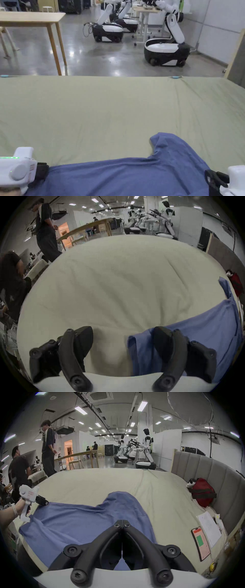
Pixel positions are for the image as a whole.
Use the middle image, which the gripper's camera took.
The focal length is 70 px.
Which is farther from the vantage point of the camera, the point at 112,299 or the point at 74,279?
the point at 74,279

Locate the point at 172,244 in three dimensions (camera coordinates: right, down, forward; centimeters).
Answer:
(35.3, -35.1, 35.2)

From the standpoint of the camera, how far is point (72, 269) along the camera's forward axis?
8.92 inches

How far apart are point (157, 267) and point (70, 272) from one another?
29.3 cm

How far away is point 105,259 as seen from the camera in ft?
0.768

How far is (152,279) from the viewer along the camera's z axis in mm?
155

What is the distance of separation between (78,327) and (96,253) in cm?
30.3

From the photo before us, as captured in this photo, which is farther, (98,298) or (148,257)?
(148,257)

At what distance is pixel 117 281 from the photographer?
0.159 metres

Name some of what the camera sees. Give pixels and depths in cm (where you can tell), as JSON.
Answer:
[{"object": "blue shirt", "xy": [206, 332]}, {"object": "pale sheet", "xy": [119, 282], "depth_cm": 15.7}]

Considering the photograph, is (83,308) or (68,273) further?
(68,273)

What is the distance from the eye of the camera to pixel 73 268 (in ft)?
0.756

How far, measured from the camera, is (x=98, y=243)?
438mm

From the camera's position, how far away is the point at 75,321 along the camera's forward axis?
11.0 cm

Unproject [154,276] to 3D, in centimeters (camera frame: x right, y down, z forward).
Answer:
(7.7, -4.2, 16.0)

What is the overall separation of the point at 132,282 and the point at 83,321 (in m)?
0.124

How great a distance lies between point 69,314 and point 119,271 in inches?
6.17

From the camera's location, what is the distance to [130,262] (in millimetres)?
204
